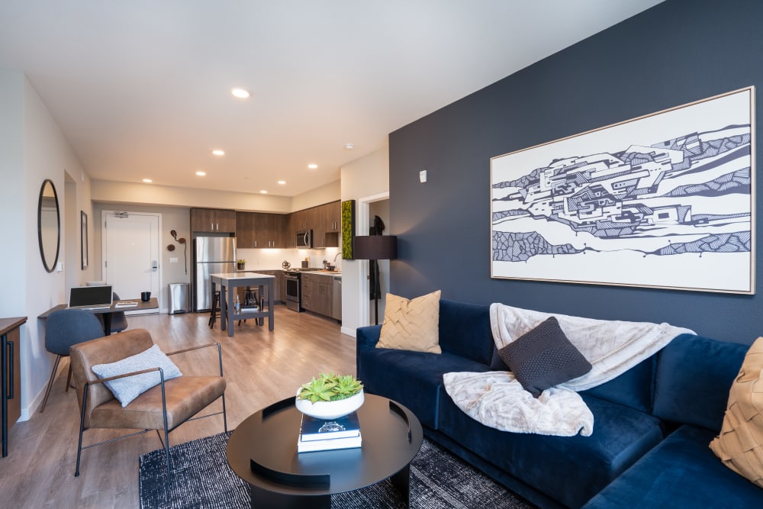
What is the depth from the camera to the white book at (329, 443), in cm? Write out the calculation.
Opposite edges: (297, 444), (361, 444)
True size parallel to the image plane ≈ 27.1 cm
Size in pixels = 361 - 297 = 64 px
Focal length ≈ 360 px
Distance = focal length · true size / size in pixels = 360 · 27.1 / 64 = 152.4 cm
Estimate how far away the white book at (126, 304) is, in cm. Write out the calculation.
Opposite edges: (115, 304), (138, 304)
True size parallel to the image plane ≈ 23.1 cm
Size in pixels = 138 - 115 = 23 px
Distance = focal length · true size / size in pixels = 360 · 23.1 / 23 = 361.6 cm
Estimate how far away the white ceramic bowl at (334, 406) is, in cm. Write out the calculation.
Opposite edges: (295, 406), (364, 401)
True size parallel to the image plane ≈ 29.9 cm
Size in pixels = √((364 - 295)² + (406 - 401)²) = 69 px
Distance = focal length · true size / size in pixels = 360 · 29.9 / 69 = 156.0 cm
